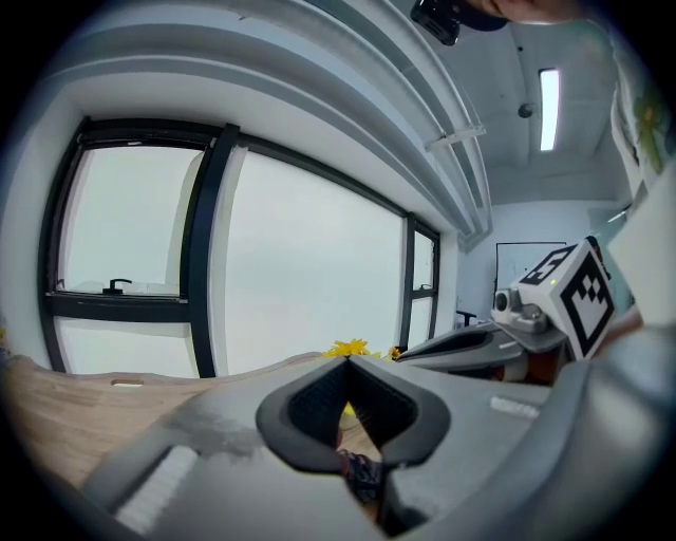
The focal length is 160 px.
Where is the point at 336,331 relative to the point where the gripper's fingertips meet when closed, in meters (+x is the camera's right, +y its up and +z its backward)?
(-0.036, -0.349, -0.943)

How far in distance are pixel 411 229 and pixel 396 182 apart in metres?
0.646

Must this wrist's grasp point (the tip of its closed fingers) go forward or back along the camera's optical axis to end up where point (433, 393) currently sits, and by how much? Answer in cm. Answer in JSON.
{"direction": "back", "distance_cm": 5.8}

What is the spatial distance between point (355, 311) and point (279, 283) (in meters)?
0.599

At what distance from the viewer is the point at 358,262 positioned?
45.92 inches

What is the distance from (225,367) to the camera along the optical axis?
2.057ft

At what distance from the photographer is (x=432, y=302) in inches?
81.61

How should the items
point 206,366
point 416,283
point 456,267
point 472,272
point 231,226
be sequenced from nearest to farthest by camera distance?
point 206,366 < point 231,226 < point 416,283 < point 456,267 < point 472,272

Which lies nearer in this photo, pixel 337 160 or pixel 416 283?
pixel 337 160

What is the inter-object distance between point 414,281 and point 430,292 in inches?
18.84

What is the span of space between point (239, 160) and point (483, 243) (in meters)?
3.370

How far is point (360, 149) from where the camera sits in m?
0.737

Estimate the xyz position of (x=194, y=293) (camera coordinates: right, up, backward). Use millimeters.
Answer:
(-577, -81, -498)

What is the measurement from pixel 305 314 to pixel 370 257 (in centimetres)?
66.6

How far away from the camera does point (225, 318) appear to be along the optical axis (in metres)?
0.651

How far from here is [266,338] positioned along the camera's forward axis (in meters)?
0.773

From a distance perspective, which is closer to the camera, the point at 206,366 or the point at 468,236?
the point at 206,366

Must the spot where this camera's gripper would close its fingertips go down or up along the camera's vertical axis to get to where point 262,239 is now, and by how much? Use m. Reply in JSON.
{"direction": "up", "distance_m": 0.225}

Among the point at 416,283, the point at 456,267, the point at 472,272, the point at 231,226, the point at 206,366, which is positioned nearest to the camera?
the point at 206,366

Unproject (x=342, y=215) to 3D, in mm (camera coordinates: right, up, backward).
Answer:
(15, 403, -1069)

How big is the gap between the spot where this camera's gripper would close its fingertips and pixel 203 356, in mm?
766

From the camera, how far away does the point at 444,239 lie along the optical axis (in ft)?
6.594

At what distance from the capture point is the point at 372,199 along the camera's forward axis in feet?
3.979

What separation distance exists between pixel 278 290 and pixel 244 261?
22.8cm

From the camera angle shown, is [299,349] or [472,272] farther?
[472,272]

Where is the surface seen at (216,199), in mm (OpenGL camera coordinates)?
(-521, 309, -532)

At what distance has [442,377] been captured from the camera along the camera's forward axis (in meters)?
0.063
